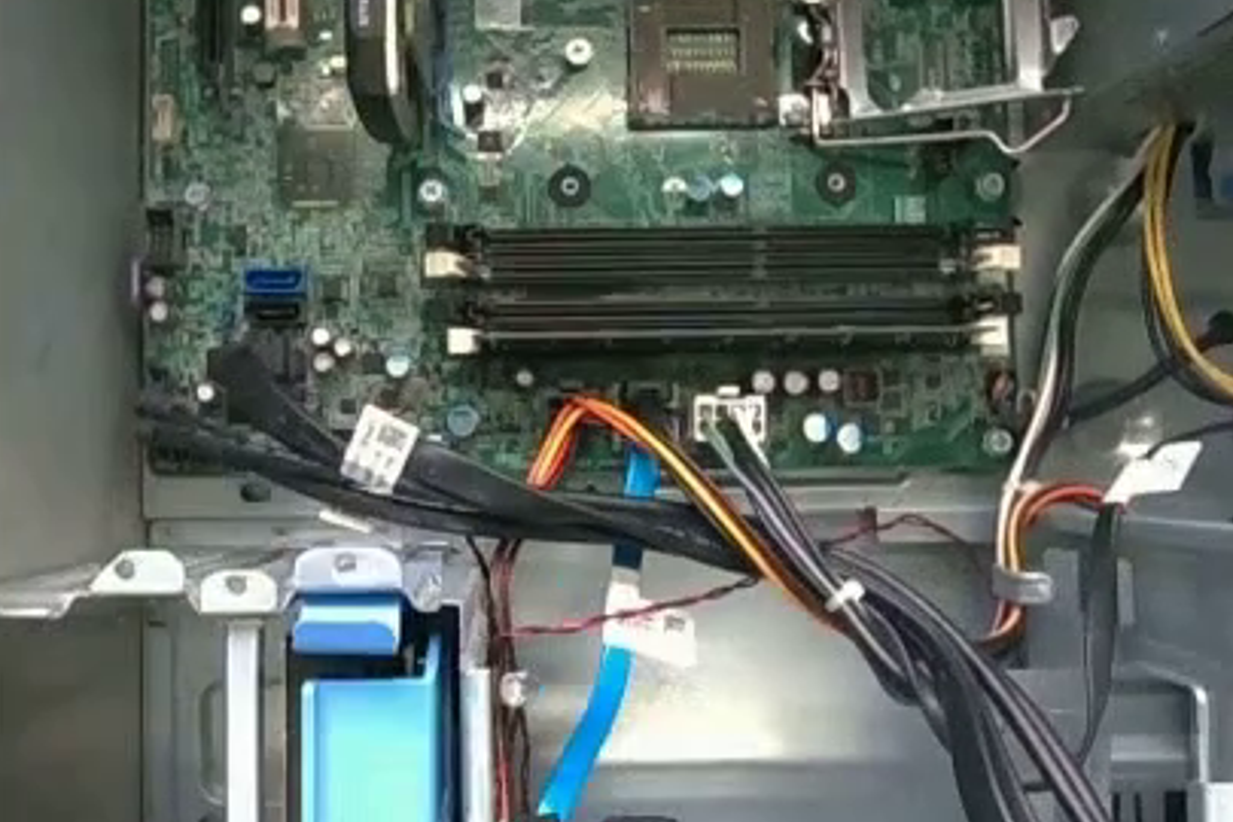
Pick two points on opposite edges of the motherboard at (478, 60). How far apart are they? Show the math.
Actual size ~ 24.4 cm
Edges: (149, 54), (1041, 72)
Size in the image = sqrt((1041 - 149)**2 + (72 - 54)**2) = 892 px
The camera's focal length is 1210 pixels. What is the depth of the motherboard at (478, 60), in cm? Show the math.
Depth = focal length * actual size / size in the image = 1210 * 24.4 / 892 = 33.1 cm
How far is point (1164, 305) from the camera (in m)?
0.31
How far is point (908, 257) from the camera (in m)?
0.33
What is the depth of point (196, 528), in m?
0.35
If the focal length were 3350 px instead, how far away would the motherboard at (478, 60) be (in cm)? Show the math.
Depth = focal length * actual size / size in the image = 3350 * 24.4 / 892 = 91.6 cm
